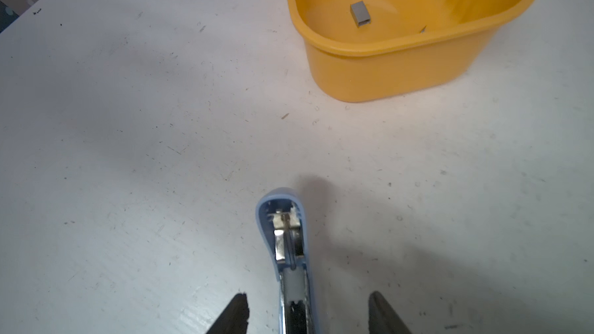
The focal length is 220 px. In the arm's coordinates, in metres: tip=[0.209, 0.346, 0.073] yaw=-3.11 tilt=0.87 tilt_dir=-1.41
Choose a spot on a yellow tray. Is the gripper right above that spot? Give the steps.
Yellow tray: at (435, 21)
Where the gripper would land: (320, 292)
Offset right in the picture: about 0.120 m
Offset up in the picture: about 0.221 m
Picture right, in the arm's axes = (cos(yaw), sin(yaw)) = (cos(-3.11), sin(-3.11)) = (-1.000, -0.032)
Picture up, in the arm's axes = (-sin(yaw), cos(yaw)) = (0.032, -1.000)
Move = offset right * picture right + offset up * picture up = 0.120 * (-1.000, -0.032) + 0.221 * (0.032, -1.000) = (-0.113, -0.225) m
New position = tip + move = (0.209, 0.346) + (-0.113, -0.225) = (0.096, 0.121) m
Distance to move = sqrt((-0.113)^2 + (-0.225)^2) = 0.252 m
Lined up (within 0.02 m)? 0.252 >= 0.02, so no
